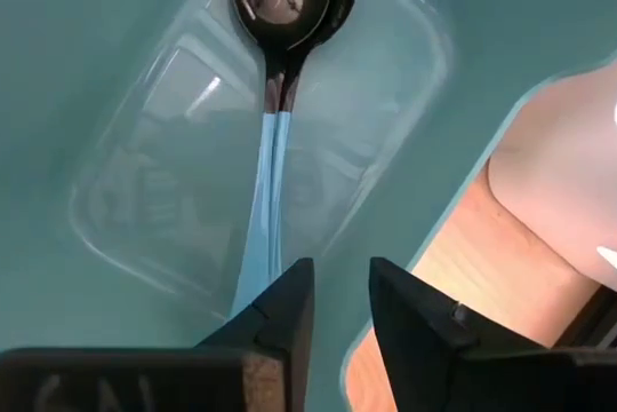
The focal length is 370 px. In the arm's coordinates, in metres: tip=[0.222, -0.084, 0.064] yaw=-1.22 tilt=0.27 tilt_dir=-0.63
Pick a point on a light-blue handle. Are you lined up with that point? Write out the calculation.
Light-blue handle: at (266, 196)
Where the gripper would land: (293, 216)
Offset right in the image ≈ -0.013 m
Offset up in the image ≈ 0.011 m
Image right, in the arm's axes = (cos(yaw), sin(yaw)) = (cos(-1.22), sin(-1.22)) = (0.344, -0.939)
Image up, in the arm's axes = (-sin(yaw), cos(yaw)) = (0.939, 0.344)
Move = offset right × image right + offset up × image up = -0.013 × (0.344, -0.939) + 0.011 × (0.939, 0.344) = (0.006, 0.016) m
Target = tip + move = (0.222, -0.084) + (0.006, 0.016) = (0.228, -0.068) m
Length of the move = √(0.006² + 0.016²) = 0.017 m
Lined up (within 0.02 m)? 0.017 < 0.02, so yes
